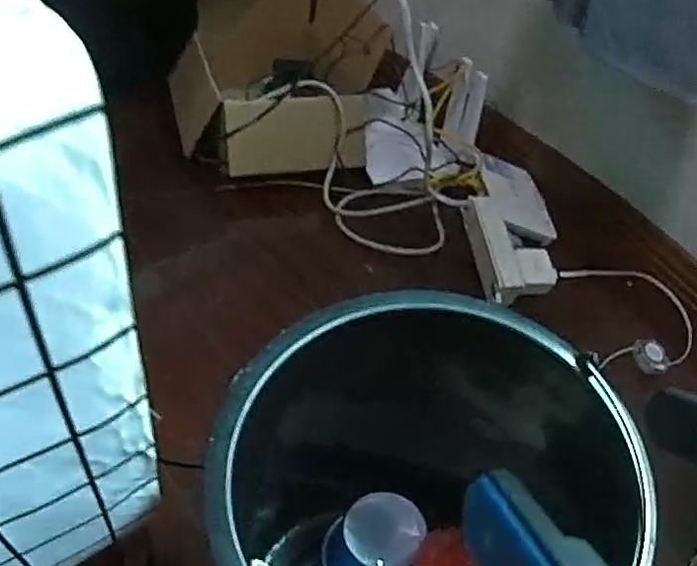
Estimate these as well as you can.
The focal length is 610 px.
From the camera, how far is the point at (287, 468) in centimetres?
Answer:
40.7
From the camera, how far is the point at (153, 387) in centimetres?
Answer:
56.0
From the camera, how far is the point at (193, 291) in centimetres?
Answer:
65.5
From the camera, how far is the point at (408, 552) in centimetres?
Answer:
43.4
From the camera, how far is the point at (531, 263) in centimetres?
Answer:
70.8
From the camera, how far is the point at (147, 449) in centimetres?
Answer:
23.4
From this vantage point, how far off is the point at (686, 85) in centimetres?
Answer:
50.2
